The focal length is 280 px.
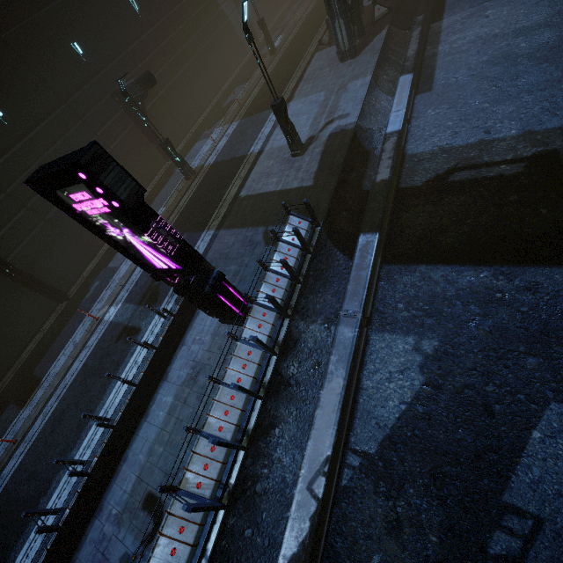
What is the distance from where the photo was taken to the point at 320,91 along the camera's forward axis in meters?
16.2

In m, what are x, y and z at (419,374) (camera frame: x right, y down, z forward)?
(3.50, 2.36, 7.16)

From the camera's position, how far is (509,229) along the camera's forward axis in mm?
8180

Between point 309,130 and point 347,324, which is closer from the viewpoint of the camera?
point 347,324

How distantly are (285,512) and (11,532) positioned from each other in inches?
348

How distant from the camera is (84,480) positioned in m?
7.58

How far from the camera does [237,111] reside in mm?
20344

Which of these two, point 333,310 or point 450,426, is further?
point 333,310

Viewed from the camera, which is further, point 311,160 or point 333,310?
point 311,160

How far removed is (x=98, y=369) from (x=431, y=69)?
69.1ft

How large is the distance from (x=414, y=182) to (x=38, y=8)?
815 inches

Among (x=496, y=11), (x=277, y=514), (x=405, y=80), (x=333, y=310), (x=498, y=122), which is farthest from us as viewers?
(x=496, y=11)

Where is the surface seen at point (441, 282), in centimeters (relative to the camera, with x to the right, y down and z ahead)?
(465, 4, 820)

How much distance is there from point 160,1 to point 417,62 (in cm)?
1886

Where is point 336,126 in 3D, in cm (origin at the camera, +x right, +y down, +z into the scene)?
(261, -737, 1336)

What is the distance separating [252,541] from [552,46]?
20.2m

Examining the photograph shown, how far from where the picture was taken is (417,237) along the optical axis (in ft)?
30.8

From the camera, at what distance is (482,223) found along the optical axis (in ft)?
28.4

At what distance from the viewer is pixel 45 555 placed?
688cm

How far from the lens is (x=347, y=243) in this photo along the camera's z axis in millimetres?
10242

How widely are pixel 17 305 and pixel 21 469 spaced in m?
8.24

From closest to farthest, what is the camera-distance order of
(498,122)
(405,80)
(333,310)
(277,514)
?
(277,514) → (333,310) → (498,122) → (405,80)

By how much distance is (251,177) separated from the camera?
14.2 meters
